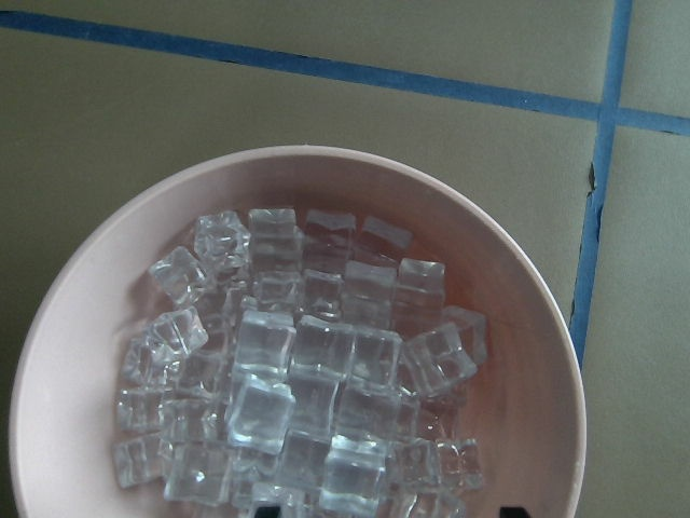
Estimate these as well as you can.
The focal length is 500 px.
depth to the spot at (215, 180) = 7.3 inches
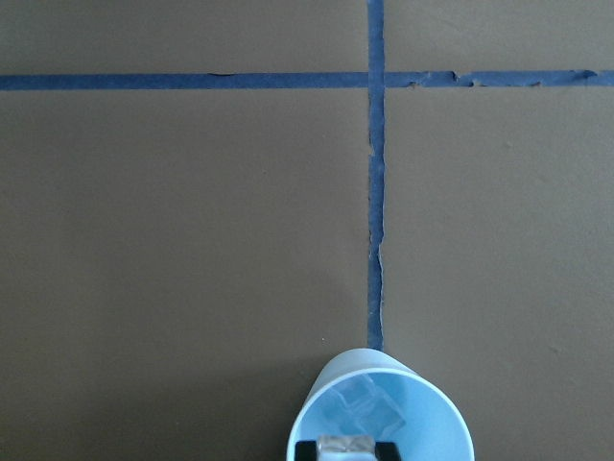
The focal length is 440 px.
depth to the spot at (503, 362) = 10.4 inches
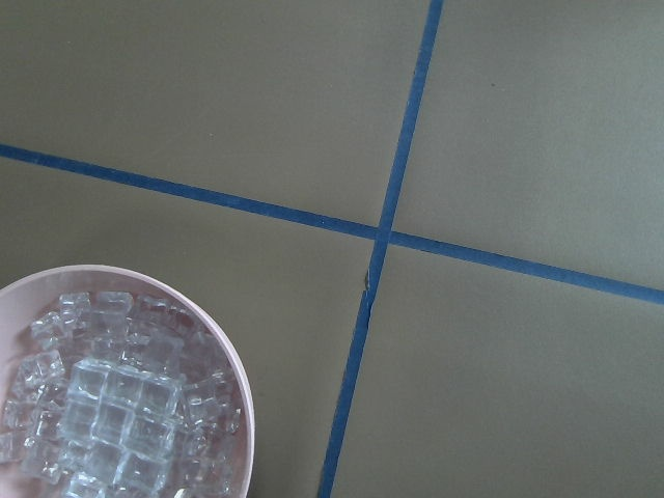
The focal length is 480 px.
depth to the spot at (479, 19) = 15.0 inches
